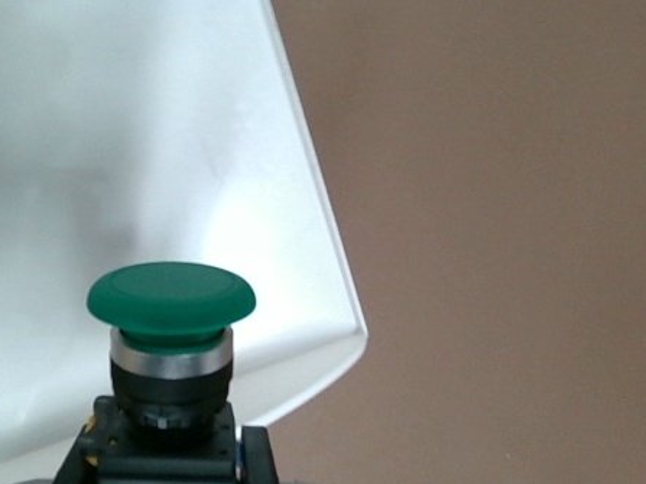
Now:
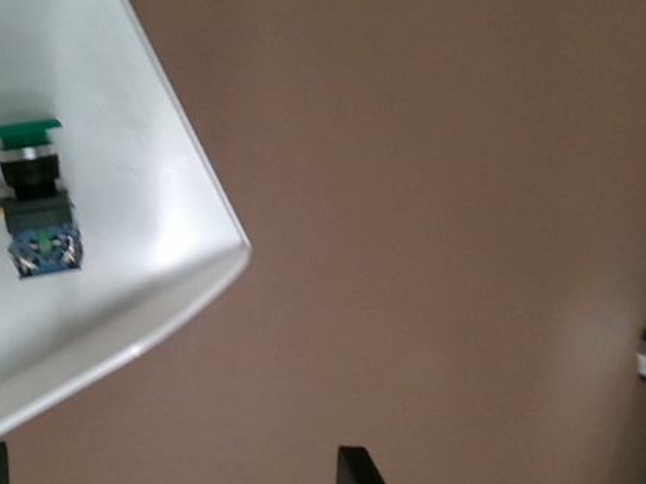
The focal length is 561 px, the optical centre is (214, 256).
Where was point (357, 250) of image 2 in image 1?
[466, 358]
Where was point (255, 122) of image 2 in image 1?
[375, 199]
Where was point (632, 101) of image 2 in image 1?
out of view
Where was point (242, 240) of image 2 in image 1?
[357, 324]
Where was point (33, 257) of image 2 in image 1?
moved
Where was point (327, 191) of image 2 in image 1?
[442, 287]
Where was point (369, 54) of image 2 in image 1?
[509, 147]
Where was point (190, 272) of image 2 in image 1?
[294, 353]
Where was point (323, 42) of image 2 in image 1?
[461, 127]
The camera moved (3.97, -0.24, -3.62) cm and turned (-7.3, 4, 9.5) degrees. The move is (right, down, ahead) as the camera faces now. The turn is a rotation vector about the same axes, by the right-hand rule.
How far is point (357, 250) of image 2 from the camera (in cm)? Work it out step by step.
Match in image 1: (466, 358)
Lens distortion: small
With the camera's turn undone = (466, 358) rotated by (7.3, -4, -9.5) degrees = (425, 246)
Disparity in x = 425 - 357 = 68 px
Pixels from centre = 425 - 214 = 211 px
Depth = (focal length * move right - pixels from centre * move ahead) / disparity = (561 * 3.97 - 211 * (-3.62)) / 68 = (2227.17 - (-763.82)) / 68 = 2990.99 / 68 = 44.0 cm
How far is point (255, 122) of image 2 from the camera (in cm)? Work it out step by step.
Match in image 1: (375, 199)
Lens distortion: small
With the camera's turn undone = (375, 199) rotated by (7.3, -4, -9.5) degrees = (319, 104)
Disparity in x = 319 - 255 = 64 px
Pixels from centre = 319 - 214 = 105 px
Depth = (focal length * move right - pixels from centre * move ahead) / disparity = (561 * 3.97 - 105 * (-3.62)) / 64 = (2227.17 - (-380.1)) / 64 = 2607.27 / 64 = 40.7 cm
